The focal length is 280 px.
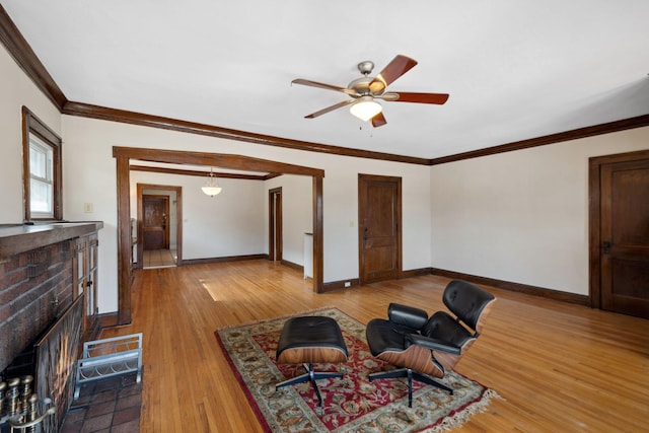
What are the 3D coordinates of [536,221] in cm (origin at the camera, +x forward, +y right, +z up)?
(464, 349, -8)

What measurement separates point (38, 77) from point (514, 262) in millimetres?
6622

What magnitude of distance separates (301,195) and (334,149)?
200 cm

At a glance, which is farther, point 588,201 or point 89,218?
point 588,201

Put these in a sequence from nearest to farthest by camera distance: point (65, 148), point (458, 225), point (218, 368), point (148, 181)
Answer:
point (218, 368)
point (65, 148)
point (458, 225)
point (148, 181)

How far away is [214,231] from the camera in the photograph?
788 cm

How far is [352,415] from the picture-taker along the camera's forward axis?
6.44 ft

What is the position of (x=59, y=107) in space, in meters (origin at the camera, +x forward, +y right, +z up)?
(3.12, -2.93, 1.20)

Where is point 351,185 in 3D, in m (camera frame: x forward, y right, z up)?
(5.41, 0.51, 0.60)

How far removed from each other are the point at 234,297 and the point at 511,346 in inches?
151

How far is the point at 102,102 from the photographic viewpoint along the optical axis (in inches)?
126

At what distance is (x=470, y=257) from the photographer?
5.66 metres

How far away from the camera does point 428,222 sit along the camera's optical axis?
6465 mm

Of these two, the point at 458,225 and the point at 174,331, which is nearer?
the point at 174,331

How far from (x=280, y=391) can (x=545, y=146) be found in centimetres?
517

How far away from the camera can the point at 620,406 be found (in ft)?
6.66

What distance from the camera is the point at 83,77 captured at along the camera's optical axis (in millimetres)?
2615

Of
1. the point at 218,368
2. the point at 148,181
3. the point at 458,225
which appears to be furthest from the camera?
the point at 148,181

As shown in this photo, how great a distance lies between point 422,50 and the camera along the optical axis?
7.01 feet

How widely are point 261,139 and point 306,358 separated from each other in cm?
335

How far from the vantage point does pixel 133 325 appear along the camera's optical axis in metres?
3.50

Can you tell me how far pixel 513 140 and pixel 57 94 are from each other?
622 cm

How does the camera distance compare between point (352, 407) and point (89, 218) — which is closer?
point (352, 407)
